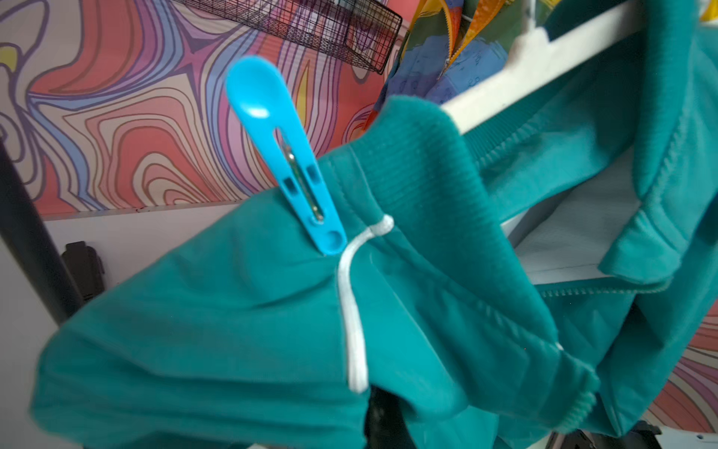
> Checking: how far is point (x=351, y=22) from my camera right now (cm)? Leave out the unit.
55.2
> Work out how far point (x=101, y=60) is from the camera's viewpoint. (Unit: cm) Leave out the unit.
39.3
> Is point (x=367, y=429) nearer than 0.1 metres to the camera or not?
yes
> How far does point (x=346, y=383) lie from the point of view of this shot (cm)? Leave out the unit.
7.0
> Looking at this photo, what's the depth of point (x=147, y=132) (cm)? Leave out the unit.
47.8
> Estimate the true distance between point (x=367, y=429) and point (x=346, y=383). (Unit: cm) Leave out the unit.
1.1
